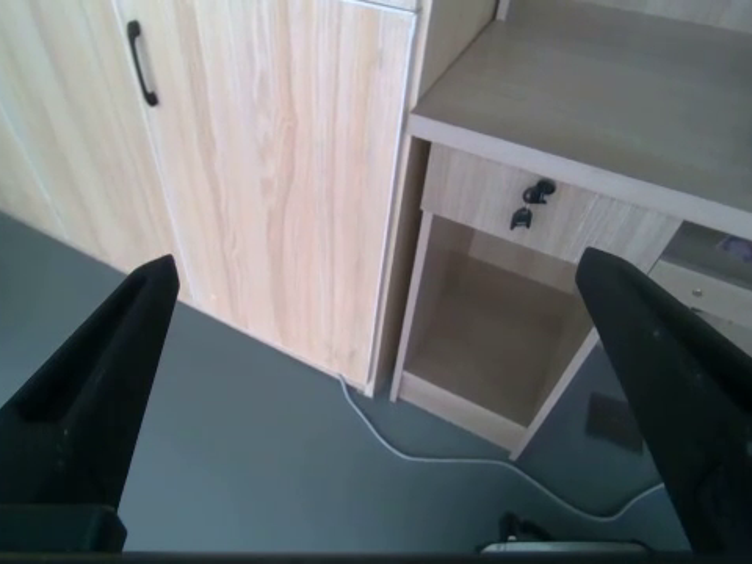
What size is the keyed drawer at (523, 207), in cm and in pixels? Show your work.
True size ≈ 28.3 cm
Edge pixels: (426, 177), (661, 251)
Apparent size = √((661 - 426)² + (251 - 177)²) = 246 px
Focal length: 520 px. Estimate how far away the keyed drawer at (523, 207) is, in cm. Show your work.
Distance from the camera = focal length × true size / apparent size = 520 × 28.3 / 246 = 59.8 cm
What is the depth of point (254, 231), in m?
0.902
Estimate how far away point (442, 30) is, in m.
0.589
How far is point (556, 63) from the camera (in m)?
0.685
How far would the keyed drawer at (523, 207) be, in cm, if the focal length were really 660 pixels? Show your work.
Distance from the camera = focal length × true size / apparent size = 660 × 28.3 / 246 = 75.9 cm
